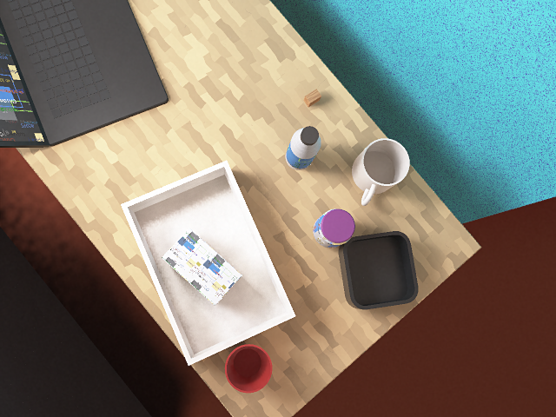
Comparing the spot at (457, 296) and the bottle at (303, 148), the smaller distance from the camera belongs to the bottle at (303, 148).
The segment joining the bottle at (303, 148) and the block at (312, 97) has a length of seventeen centimetres.
Taking depth into account, the box at (201, 267) and the mug at (380, 167) are forty centimetres apart.
The actual distance between the spot at (62, 6) and the spot at (457, 296) is close to one hundred forty-seven centimetres.
The range from the camera to the mug at (380, 167) is one hundred thirteen centimetres.
Measured from the camera, the block at (312, 97) is one hundred twelve centimetres away.
The spot at (304, 71) and the spot at (102, 194) sit about forty-six centimetres from each other.
